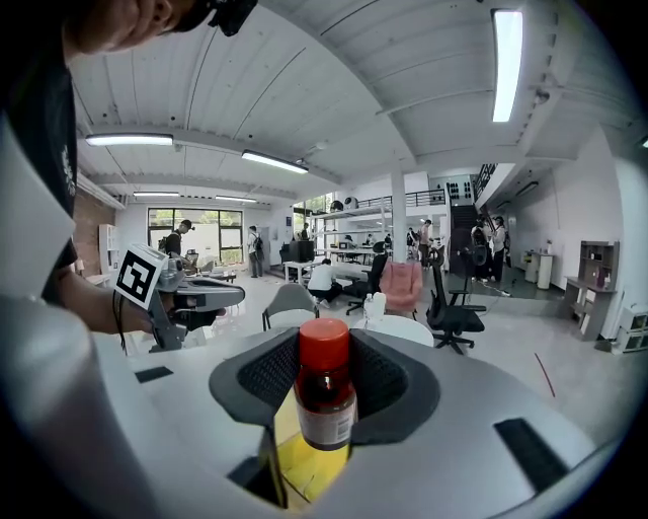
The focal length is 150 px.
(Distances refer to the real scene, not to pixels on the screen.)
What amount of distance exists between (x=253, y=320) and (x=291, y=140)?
10.102 ft

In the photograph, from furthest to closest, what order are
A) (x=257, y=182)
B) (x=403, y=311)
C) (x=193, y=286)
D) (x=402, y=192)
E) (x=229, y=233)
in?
(x=229, y=233), (x=257, y=182), (x=402, y=192), (x=403, y=311), (x=193, y=286)

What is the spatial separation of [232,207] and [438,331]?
6.68 meters

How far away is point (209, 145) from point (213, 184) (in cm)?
215.8

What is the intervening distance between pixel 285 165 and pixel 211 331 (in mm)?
2945

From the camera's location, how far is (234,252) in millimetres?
5436

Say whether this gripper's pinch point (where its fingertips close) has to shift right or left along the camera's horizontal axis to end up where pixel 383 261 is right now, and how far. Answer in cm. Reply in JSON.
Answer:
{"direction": "right", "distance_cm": 88.6}

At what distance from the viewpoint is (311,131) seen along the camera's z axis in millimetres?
1949

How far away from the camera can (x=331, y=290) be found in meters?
2.64

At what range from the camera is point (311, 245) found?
11.387 ft

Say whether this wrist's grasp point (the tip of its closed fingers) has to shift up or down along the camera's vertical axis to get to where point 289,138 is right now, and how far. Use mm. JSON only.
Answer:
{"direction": "up", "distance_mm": 1956}

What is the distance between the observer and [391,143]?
2.15 m

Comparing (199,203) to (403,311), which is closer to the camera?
(403,311)

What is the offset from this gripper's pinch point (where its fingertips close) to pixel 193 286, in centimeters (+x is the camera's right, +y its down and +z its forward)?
(-19.6, -0.6, 8.8)

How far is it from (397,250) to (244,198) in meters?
4.75

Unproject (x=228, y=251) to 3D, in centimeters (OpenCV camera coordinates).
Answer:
(-367.0, -15.9, 531.5)

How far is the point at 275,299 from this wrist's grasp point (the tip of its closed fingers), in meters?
1.48

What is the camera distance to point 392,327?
0.95 meters

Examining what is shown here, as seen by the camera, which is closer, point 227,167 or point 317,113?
point 317,113

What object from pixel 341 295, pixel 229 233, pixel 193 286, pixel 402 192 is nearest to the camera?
pixel 193 286

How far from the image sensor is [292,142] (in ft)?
7.29

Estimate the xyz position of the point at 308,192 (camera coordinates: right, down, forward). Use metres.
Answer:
(-0.514, -2.018, 4.630)

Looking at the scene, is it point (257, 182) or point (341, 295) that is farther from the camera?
point (257, 182)

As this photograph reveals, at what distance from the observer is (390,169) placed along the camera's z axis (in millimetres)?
2855

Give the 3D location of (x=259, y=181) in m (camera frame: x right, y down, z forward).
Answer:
(-1.825, -2.086, 3.904)

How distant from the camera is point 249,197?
182.28 inches

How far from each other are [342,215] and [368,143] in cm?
171.6
